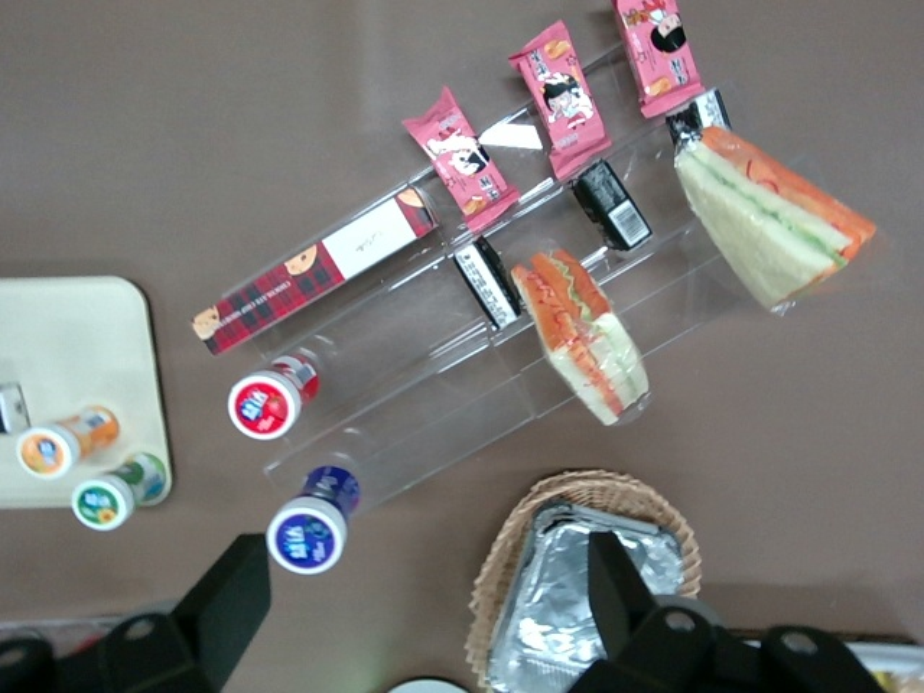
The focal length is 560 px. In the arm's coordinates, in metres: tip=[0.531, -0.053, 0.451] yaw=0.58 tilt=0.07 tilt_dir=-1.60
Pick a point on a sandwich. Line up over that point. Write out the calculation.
Sandwich: at (585, 340)
Going straight down, the gripper lands at: (479, 316)
Offset right in the picture ~ 0.075 m
Offset up in the picture ~ 0.018 m (measured in the arm's xy plane; from this camera angle, the point appears below the landing spot)
Picture right, in the arm's axes = (cos(yaw), sin(yaw)) = (cos(0.58), sin(0.58)) = (0.836, 0.548)
Picture up, in the arm's axes = (-sin(yaw), cos(yaw)) = (-0.548, 0.836)
Move = offset right * picture right + offset up * picture up = 0.075 * (0.836, 0.548) + 0.018 * (-0.548, 0.836) = (0.053, 0.056) m
Goal = tip + move = (0.531, -0.053) + (0.053, 0.056) = (0.584, 0.003) m
Distance to move = sqrt(0.053**2 + 0.056**2) = 0.077 m
Already lined up (within 0.02 m)? 0.077 >= 0.02, so no
